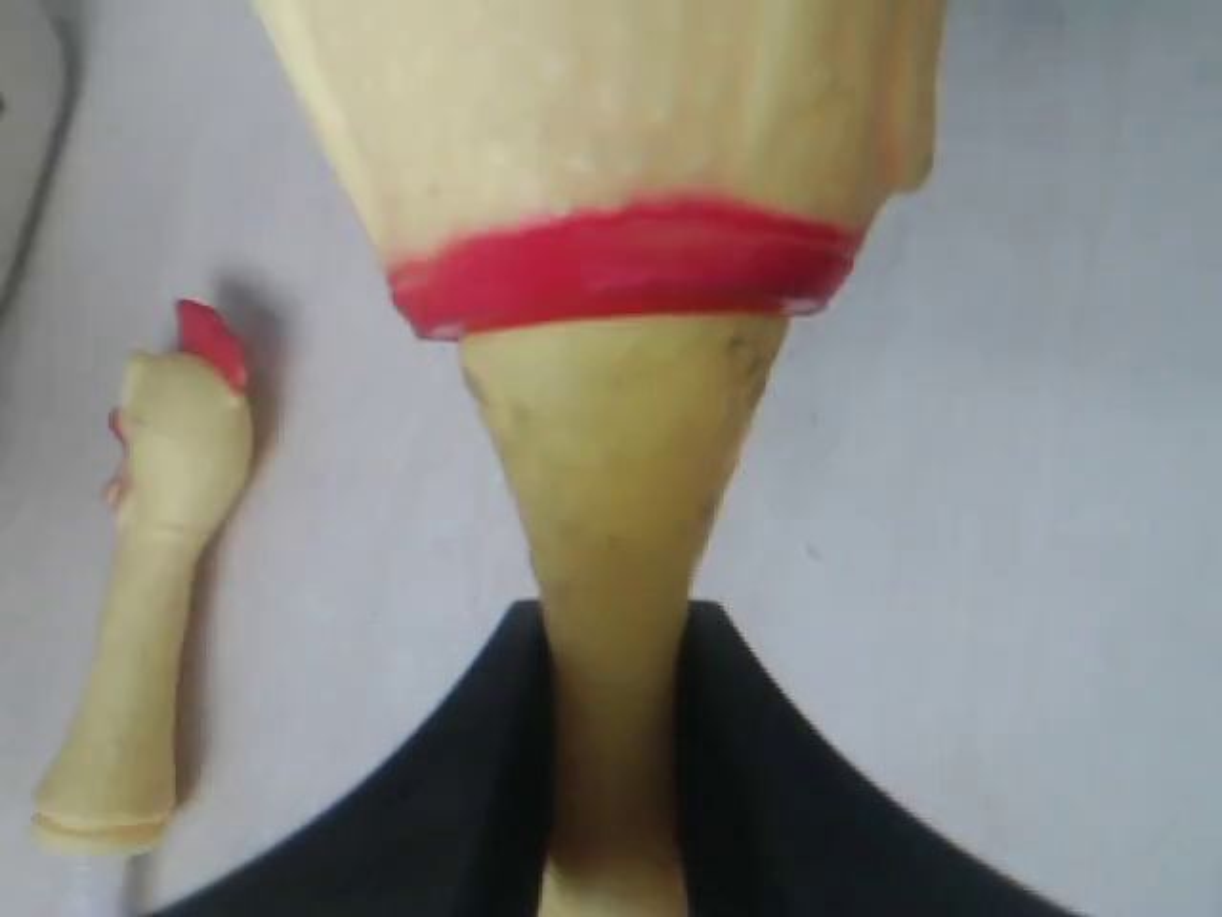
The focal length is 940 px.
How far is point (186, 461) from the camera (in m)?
0.292
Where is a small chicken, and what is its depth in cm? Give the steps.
Pixel: (180, 421)
Opposite edges: (98, 852), (206, 309)
Apparent span = √((206 - 98)² + (852 - 309)²) = 554 px
True span ≈ 16.6 cm
Distance from the camera = focal length · true span / apparent span = 940 · 16.6 / 554 = 28.2 cm
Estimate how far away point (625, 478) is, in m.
0.100
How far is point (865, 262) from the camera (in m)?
0.301
